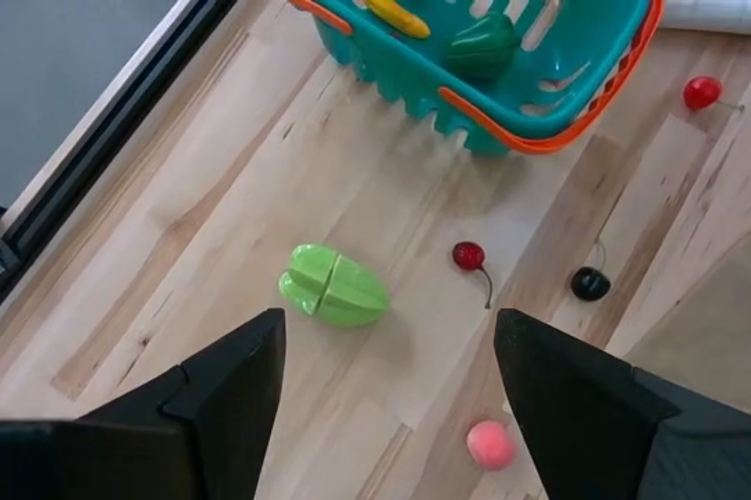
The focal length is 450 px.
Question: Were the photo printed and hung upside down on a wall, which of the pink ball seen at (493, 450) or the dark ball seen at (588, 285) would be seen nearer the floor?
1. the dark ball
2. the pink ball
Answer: 1

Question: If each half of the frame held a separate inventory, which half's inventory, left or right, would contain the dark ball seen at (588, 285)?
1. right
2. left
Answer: 1

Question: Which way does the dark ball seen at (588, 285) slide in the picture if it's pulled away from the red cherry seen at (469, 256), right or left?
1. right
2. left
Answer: 1

